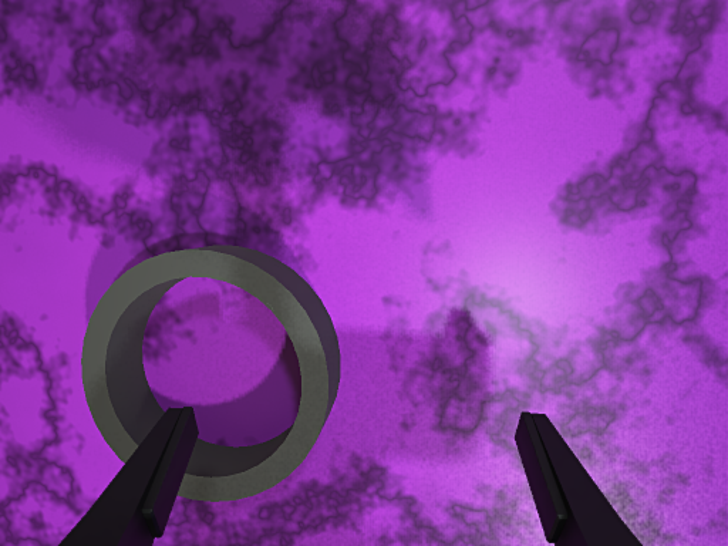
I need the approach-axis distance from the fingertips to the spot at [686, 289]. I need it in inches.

Roughly 2.4 inches.

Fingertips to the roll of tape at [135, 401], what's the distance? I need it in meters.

roughly 0.119 meters

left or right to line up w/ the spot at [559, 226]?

Right, judging by the image.

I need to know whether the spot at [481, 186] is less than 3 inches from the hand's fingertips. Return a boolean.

False

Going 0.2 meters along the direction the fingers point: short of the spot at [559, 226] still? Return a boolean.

False

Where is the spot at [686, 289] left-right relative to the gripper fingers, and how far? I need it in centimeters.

11.7 centimeters right, more or less.

